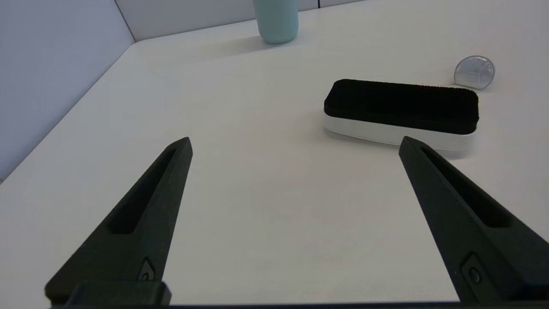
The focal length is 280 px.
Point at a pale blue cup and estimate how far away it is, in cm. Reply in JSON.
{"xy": [275, 32], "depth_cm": 45.1}
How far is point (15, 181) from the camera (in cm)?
31.1
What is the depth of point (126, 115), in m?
0.381
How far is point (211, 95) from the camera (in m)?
0.381
